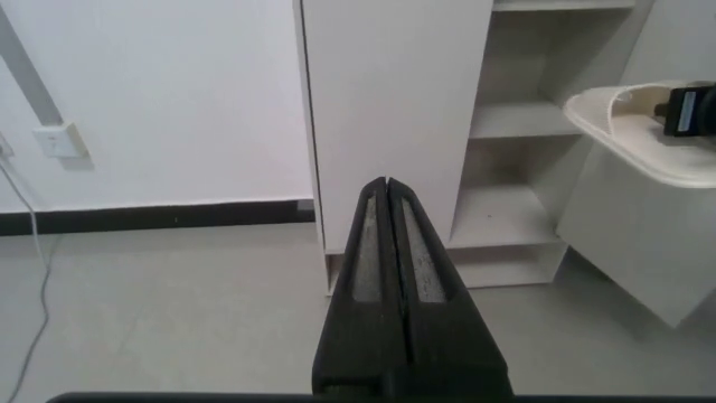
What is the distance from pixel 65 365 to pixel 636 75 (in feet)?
2.994

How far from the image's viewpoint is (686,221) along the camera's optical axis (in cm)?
42.5

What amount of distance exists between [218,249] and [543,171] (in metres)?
0.644

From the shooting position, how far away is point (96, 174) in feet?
2.356

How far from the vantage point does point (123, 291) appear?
26.74 inches

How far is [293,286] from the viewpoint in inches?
27.02

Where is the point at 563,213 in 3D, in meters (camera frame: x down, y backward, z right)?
(0.013, -0.593, 0.340)

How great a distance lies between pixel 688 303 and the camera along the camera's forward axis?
1.471 feet

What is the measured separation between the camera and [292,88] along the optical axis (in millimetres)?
648

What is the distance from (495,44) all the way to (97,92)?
0.692 metres

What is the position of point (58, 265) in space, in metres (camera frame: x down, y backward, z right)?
(0.121, -0.725, -0.594)

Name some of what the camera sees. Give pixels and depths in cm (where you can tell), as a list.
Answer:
- cabinet [391, 101]: 44.2 cm
- cream slippers [661, 141]

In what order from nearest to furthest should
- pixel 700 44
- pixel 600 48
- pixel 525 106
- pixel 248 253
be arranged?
pixel 700 44 → pixel 600 48 → pixel 525 106 → pixel 248 253

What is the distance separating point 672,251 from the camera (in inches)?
17.62

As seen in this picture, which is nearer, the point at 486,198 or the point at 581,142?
the point at 581,142

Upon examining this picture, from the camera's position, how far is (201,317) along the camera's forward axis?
2.100 feet

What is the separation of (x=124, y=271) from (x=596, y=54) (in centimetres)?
88.5

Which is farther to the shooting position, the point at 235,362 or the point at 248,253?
the point at 248,253
